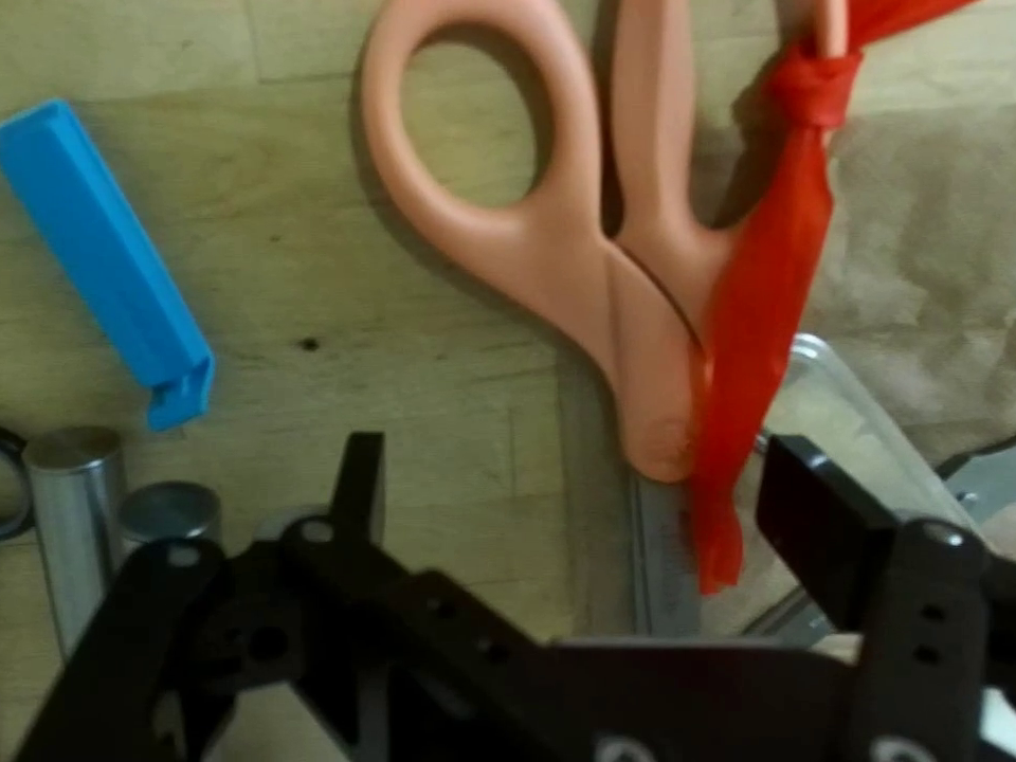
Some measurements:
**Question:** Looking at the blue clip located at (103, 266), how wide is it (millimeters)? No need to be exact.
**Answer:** 17

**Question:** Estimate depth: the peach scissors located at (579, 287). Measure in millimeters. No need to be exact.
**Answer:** 150

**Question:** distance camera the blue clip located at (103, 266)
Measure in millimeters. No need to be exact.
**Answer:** 142

